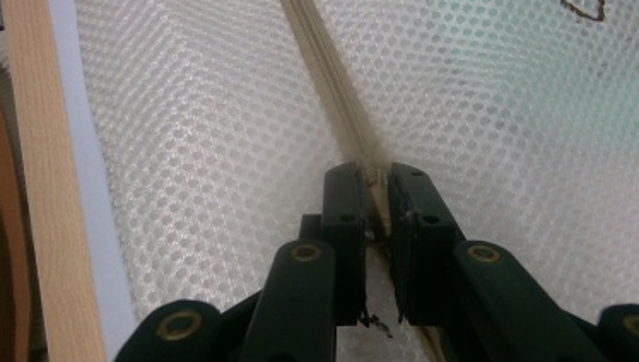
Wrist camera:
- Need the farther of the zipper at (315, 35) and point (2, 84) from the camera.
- point (2, 84)
